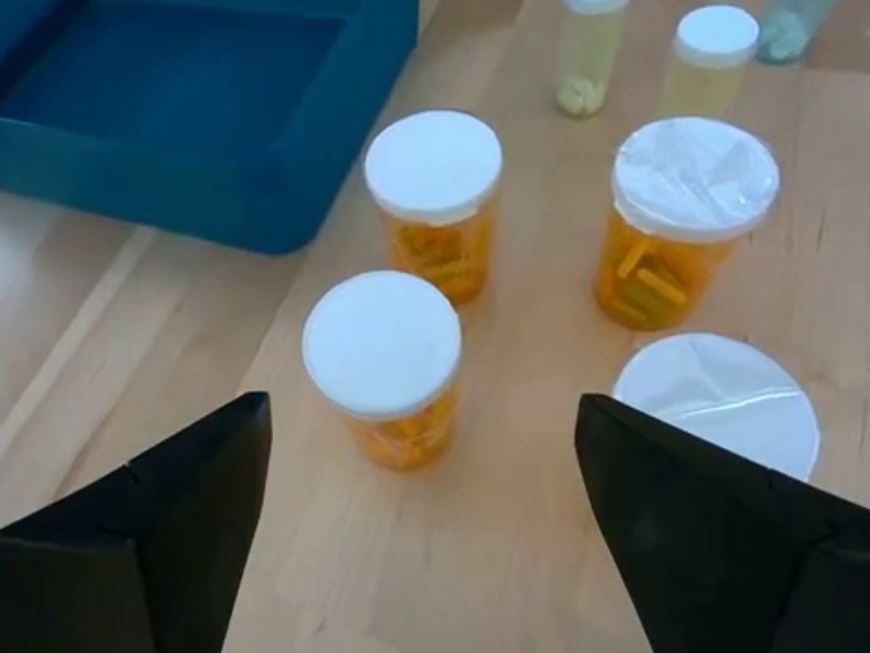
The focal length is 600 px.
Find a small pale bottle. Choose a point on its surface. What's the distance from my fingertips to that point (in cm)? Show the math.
Where the fingertips would meet: at (421, 431), depth ≈ 11.0 cm
Small pale bottle: at (579, 96), depth ≈ 28.5 cm
Ahead = object depth − fingertip depth = 28.5 − 11.0 = 17.5 cm
Right of the fingertips ≈ 9.2 cm
Down from the fingertips ≈ -12.9 cm
Total distance = √(ahead² + right² + down²) = √(17.5² + 9.2² + (-12.9)²) = 23.6 cm
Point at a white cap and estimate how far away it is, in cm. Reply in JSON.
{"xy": [703, 382], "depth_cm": 14.5}
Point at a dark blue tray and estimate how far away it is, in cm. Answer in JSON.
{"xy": [163, 107], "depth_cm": 34.3}
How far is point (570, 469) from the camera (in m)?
0.208
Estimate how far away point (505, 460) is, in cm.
21.3
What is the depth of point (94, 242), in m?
0.299
